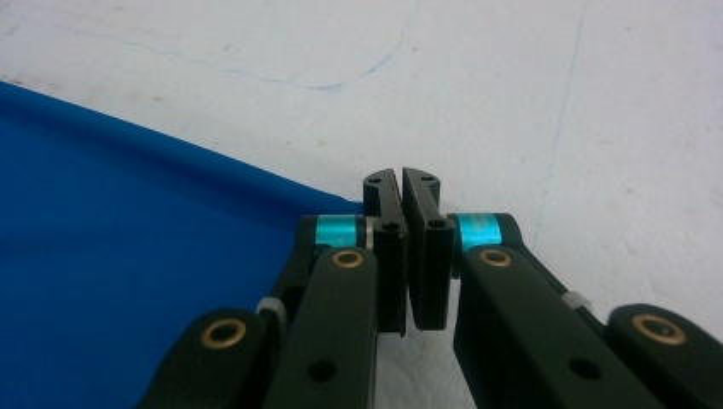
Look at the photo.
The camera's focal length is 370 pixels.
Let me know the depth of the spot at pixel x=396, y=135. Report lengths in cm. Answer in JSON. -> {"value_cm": 13.9}
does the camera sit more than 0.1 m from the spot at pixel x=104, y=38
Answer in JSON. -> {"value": true}
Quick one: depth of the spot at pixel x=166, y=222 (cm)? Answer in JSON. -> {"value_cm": 12.6}
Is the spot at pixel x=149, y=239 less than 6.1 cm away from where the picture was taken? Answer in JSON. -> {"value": false}
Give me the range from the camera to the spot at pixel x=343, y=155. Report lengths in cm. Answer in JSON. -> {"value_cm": 13.7}
